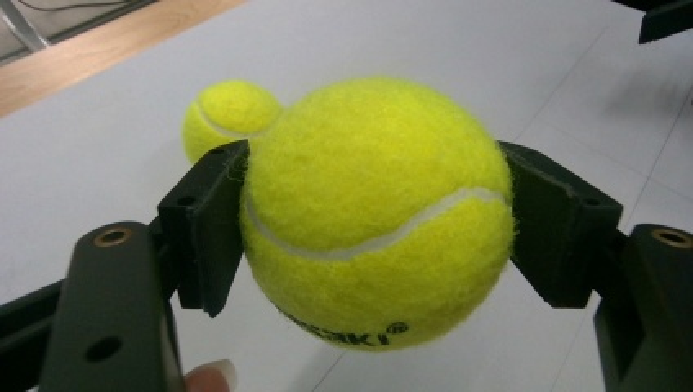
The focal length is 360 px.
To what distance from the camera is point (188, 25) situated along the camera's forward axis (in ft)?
1.243

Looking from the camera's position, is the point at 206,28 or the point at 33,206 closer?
the point at 33,206

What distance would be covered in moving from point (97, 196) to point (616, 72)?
452 millimetres

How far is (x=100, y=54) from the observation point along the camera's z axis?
0.346 m

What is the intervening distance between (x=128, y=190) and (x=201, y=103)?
0.087 metres

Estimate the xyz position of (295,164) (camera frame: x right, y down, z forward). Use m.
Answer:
(-0.009, -0.006, 0.061)

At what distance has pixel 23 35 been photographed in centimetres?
133.9

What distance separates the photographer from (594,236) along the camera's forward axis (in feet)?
0.247

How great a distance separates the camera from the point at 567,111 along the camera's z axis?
30.2cm

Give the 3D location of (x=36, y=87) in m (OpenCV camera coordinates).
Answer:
(-0.278, -0.098, 0.316)

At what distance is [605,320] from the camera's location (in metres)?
0.071

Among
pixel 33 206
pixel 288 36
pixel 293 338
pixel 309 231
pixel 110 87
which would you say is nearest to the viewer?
pixel 309 231

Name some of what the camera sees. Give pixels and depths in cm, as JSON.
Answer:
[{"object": "ball", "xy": [228, 116], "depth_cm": 19.1}]

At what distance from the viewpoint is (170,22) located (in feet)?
1.249

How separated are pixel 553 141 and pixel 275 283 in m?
0.286

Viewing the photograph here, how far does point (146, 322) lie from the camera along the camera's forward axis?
0.177 feet

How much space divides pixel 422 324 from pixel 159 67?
325 millimetres

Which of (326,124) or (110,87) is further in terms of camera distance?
(110,87)
